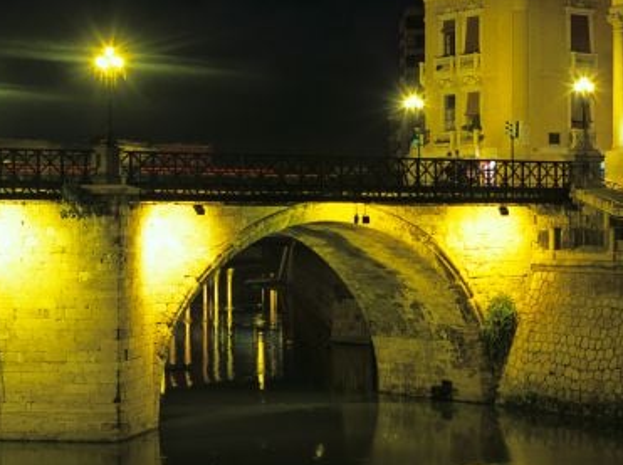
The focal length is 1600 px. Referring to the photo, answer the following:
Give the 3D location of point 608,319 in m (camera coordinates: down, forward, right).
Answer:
(2.18, 39.41, 7.40)

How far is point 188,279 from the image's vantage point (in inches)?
1456

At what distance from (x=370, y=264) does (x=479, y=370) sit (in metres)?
4.13

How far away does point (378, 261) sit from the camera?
4303cm

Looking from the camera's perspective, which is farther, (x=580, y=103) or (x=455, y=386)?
(x=580, y=103)

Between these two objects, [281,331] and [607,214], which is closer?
[607,214]

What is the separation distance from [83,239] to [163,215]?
2.29 metres

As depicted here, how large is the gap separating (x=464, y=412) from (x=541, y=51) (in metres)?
18.8

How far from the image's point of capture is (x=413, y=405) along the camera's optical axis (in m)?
43.3

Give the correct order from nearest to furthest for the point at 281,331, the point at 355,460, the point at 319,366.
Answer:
the point at 355,460, the point at 319,366, the point at 281,331

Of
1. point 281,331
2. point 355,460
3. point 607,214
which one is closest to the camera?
point 355,460

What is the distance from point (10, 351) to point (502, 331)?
13888 millimetres

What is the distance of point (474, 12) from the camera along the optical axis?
57.8 meters

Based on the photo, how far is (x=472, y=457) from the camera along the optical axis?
35.2 meters

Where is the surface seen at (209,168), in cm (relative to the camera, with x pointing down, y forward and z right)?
(-148, 3729, -237)

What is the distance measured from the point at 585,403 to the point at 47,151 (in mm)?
14485

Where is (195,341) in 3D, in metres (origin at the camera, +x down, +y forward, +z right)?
(4.22, 62.03, -4.46)

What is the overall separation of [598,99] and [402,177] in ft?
63.0

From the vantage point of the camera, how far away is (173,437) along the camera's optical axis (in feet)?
122

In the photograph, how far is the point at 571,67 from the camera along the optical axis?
2245 inches

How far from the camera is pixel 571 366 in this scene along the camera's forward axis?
40.0 m

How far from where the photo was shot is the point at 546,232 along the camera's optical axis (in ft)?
140

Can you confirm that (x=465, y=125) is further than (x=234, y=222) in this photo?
Yes
